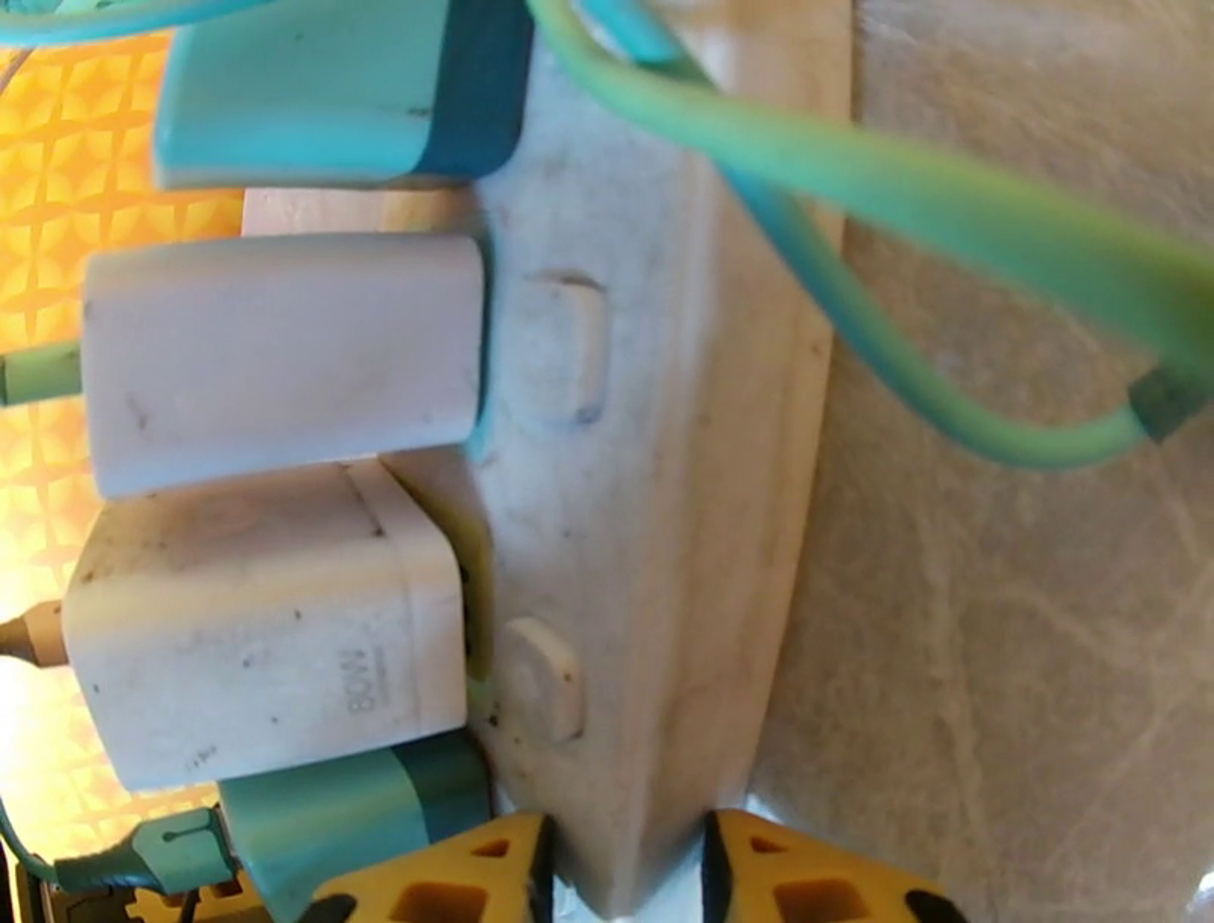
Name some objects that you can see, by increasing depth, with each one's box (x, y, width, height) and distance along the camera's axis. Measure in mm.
- teal charger adapter: [153, 0, 380, 188], 49 mm
- white charger adapter: [80, 234, 406, 264], 57 mm
- white power strip: [246, 0, 605, 917], 65 mm
- white charger adapter: [62, 460, 404, 329], 66 mm

